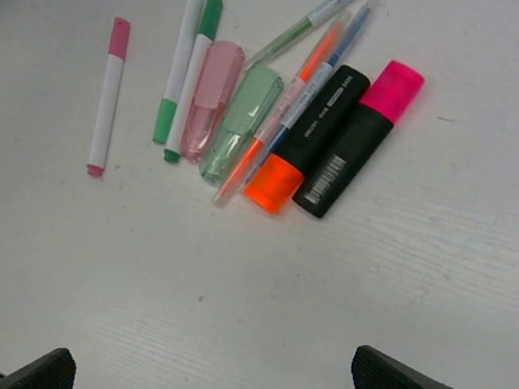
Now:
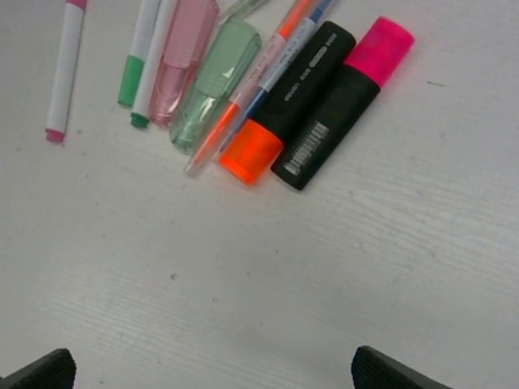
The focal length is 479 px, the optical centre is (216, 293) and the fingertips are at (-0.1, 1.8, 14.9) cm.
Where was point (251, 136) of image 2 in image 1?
[274, 169]
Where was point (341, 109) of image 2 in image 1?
[357, 143]
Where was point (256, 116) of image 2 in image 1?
[278, 151]
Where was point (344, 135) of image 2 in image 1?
[361, 167]
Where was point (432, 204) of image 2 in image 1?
[445, 230]
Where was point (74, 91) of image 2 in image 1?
[113, 131]
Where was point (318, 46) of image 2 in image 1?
[335, 87]
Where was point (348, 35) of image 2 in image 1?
[363, 77]
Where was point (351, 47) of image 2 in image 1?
[365, 88]
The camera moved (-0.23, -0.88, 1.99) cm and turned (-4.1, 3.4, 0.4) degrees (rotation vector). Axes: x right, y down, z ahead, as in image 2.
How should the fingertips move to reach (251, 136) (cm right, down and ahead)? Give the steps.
Match in image 1: (274, 169)
Lens distortion: small
Corrected for the turn = (274, 169) rotated by (4.1, -3.4, -0.4) degrees = (245, 132)
Disparity in x = 245 - 251 = -6 px, too small to triangulate
Depth ~ 28.5 cm
Right of the camera = (x - centre x) * depth / focal length = (251 - 216) * 28.5 / 479 = 2.1 cm
Down from the camera = (y - centre y) * depth / focal length = (136 - 293) * 28.5 / 479 = -9.3 cm
Offset = (right, down, depth) - fingertips = (2.1, -9.3, 28.5) - (-0.1, 1.8, 14.9) = (2.2, -11.1, 13.6) cm
Between the fingers? no
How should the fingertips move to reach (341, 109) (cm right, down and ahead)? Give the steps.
Match in image 1: (357, 143)
Lens distortion: small
Corrected for the turn = (357, 143) rotated by (4.1, -3.4, -0.4) degrees = (329, 106)
Disparity in x = 329 - 341 = -12 px
Pixels from centre = 329 - 216 = 113 px
Depth = (focal length * move right - pixels from centre * move ahead) / disparity = (479 * (-0.23) - 113 * 1.99) / (-12) = (-110.17 - 224.87) / (-12) = -335.04 / (-12) = 27.9 cm
Right of the camera = (x - centre x) * depth / focal length = (341 - 216) * 27.9 / 479 = 7.3 cm
Down from the camera = (y - centre y) * depth / focal length = (109 - 293) * 27.9 / 479 = -10.7 cm
Offset = (right, down, depth) - fingertips = (7.3, -10.7, 27.9) - (-0.1, 1.8, 14.9) = (7.4, -12.5, 13.0) cm
Between the fingers? no
